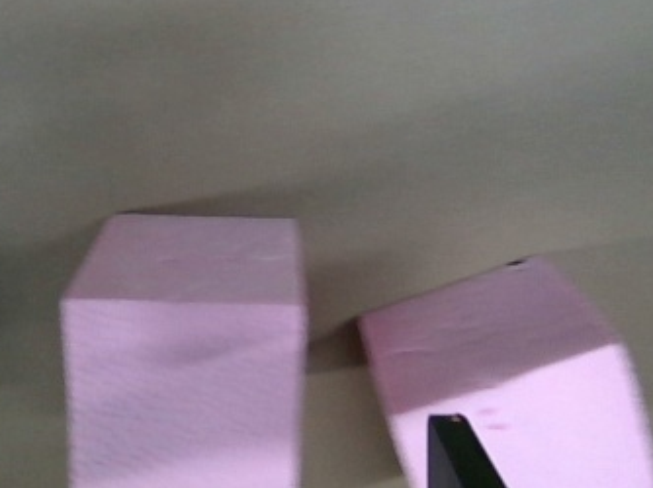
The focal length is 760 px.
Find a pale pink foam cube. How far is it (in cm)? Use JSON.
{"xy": [188, 354], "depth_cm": 18.8}
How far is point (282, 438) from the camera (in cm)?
19.3
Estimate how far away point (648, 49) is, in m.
0.229
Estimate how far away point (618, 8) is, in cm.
22.5
